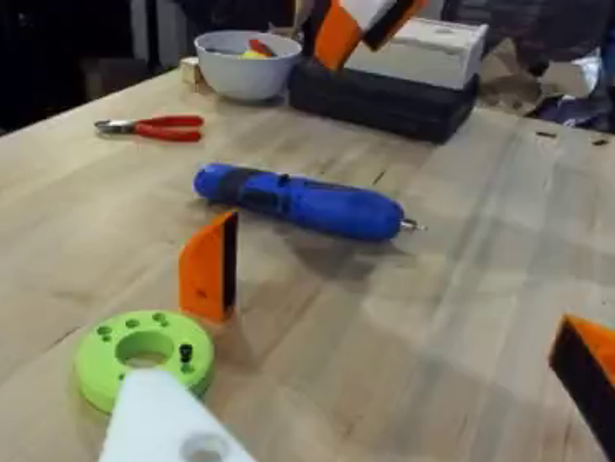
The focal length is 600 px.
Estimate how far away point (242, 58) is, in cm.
79.0
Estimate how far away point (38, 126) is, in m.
0.749
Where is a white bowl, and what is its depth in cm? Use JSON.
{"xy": [242, 58], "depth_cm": 79.0}
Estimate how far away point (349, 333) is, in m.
0.455
